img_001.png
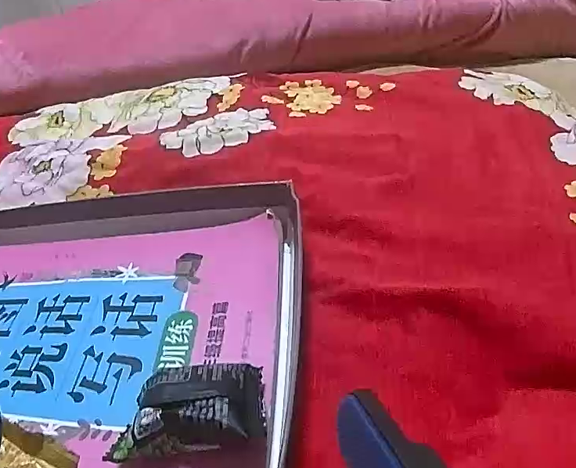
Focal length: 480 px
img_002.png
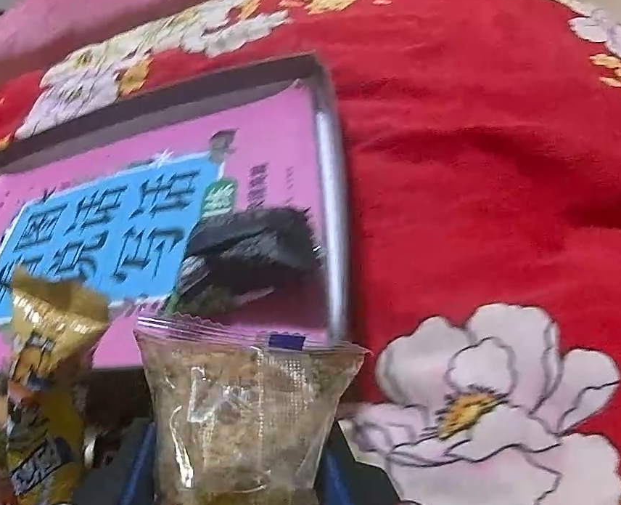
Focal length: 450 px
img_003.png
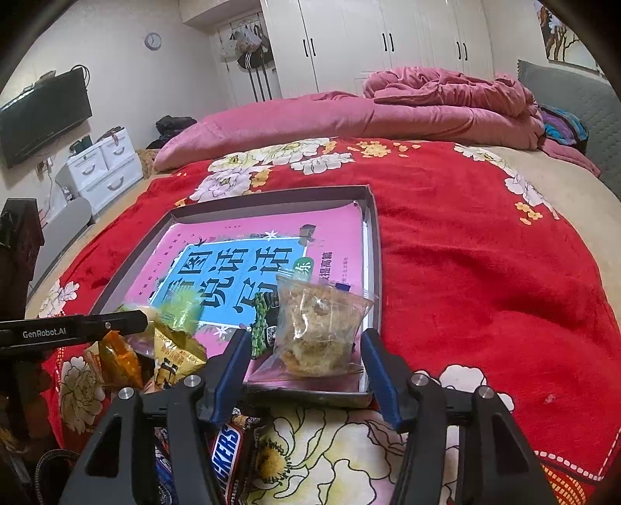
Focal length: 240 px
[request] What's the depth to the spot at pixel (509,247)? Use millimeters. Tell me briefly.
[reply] Its depth is about 174mm.
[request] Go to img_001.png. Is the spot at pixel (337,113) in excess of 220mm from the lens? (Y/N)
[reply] Y
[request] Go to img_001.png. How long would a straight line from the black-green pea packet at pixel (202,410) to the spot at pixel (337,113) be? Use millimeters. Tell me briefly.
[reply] Roughly 350mm.
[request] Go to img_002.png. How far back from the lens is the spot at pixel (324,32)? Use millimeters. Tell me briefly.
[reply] I'd say 343mm.
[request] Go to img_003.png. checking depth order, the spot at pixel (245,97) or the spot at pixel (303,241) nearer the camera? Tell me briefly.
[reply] The spot at pixel (303,241) is closest.
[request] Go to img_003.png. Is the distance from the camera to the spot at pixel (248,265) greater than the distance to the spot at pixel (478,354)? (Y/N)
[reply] Y
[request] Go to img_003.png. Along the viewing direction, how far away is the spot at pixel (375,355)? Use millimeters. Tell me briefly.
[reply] The spot at pixel (375,355) sits about 92mm away.
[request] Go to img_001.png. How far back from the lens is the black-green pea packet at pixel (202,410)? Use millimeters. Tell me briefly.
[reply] The black-green pea packet at pixel (202,410) sits about 185mm away.
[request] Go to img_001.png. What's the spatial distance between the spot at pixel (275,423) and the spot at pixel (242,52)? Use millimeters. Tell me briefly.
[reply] It comes to 548mm.
